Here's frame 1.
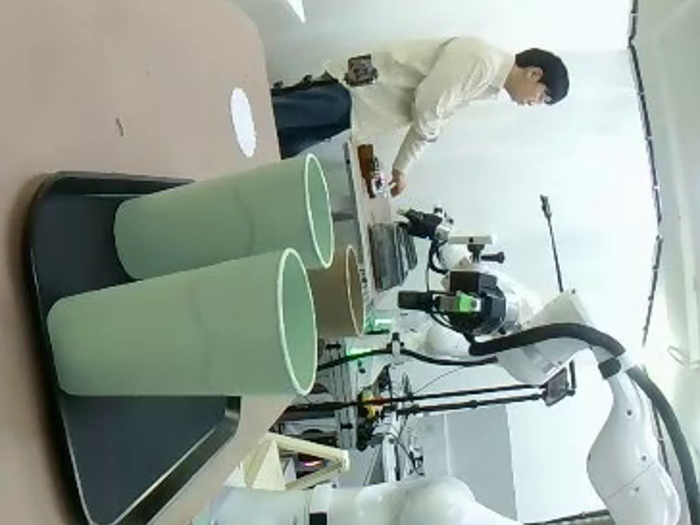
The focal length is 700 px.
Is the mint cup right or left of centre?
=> Left
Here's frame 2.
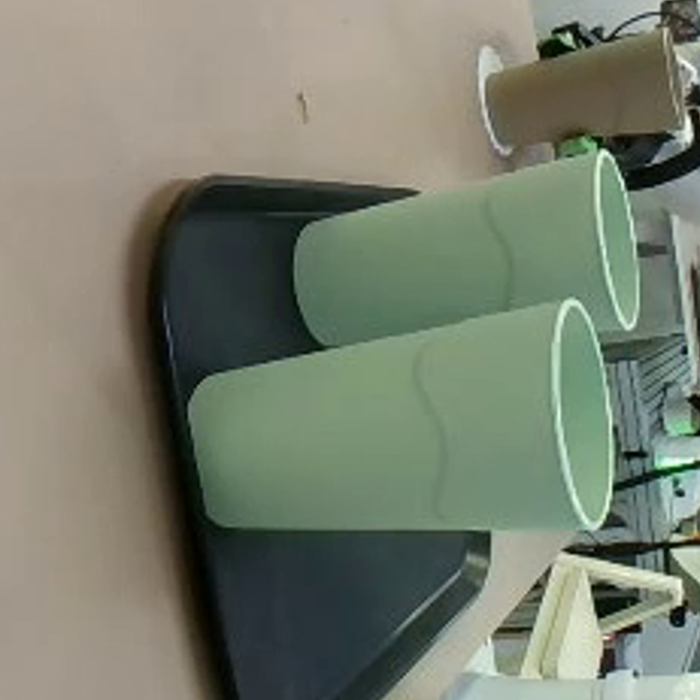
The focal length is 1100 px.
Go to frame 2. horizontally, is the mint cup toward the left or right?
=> Right
